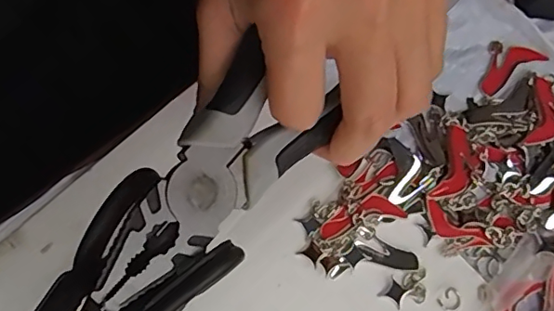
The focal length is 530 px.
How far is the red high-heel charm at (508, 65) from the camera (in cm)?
32.0
